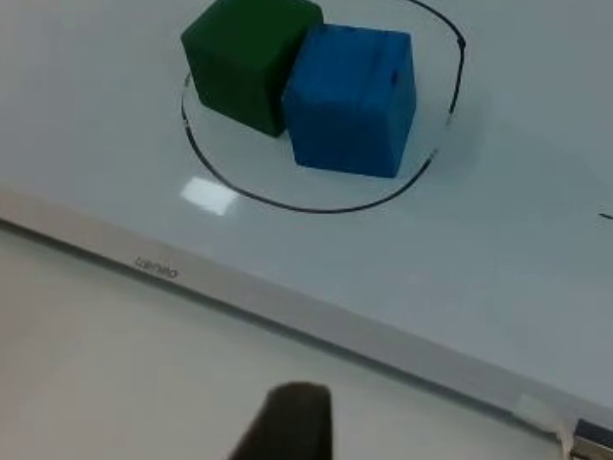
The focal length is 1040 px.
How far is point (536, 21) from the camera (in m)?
0.557
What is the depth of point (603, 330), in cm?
43.0
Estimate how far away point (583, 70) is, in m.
0.530
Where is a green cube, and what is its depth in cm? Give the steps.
Pixel: (244, 52)
Edges: (187, 30), (290, 68)
Apparent size = sqrt((290 - 187)^2 + (68 - 30)^2) = 110 px
Actual size: about 5.4 cm
Depth = focal length * actual size / apparent size = 1040 * 5.4 / 110 = 51.1 cm
